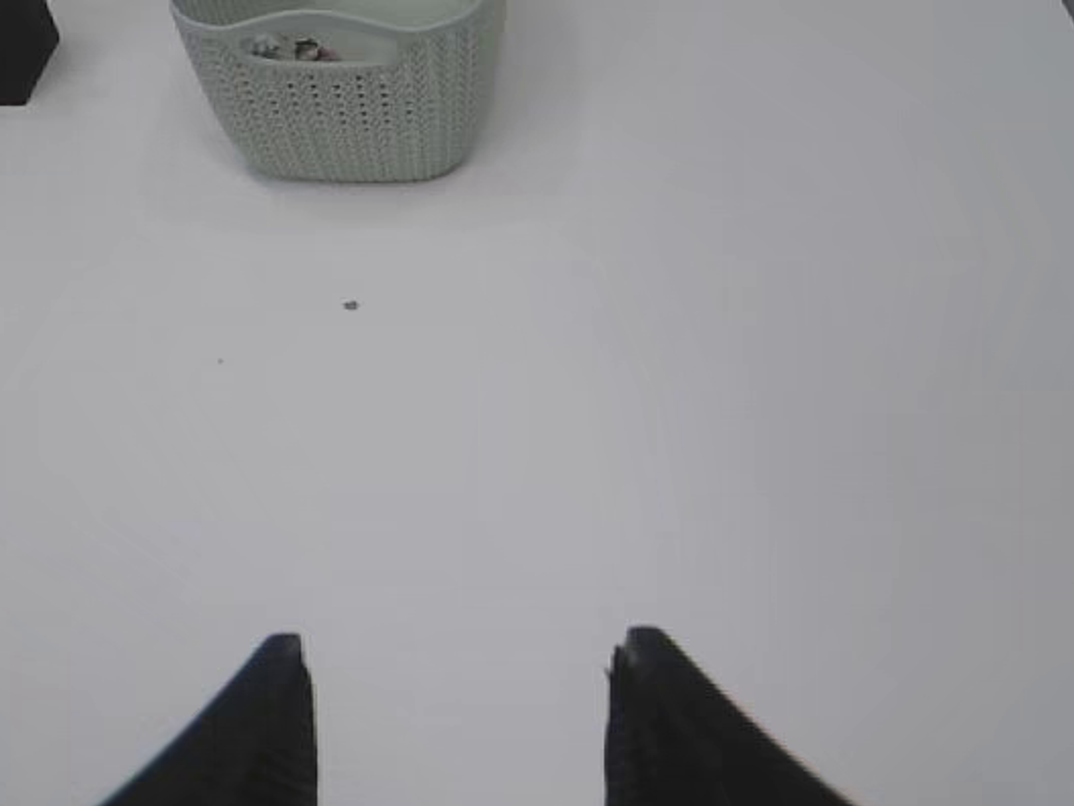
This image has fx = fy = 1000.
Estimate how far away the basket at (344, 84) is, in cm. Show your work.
Actual span ~ 13.8 cm
Edge pixels: (202, 91), (491, 91)
Apparent span = 491 - 202 = 289 px
Depth = focal length * actual span / apparent span = 1000 * 13.8 / 289 = 47.8 cm
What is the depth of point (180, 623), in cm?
36.7
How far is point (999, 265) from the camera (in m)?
0.45
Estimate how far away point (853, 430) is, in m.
0.40
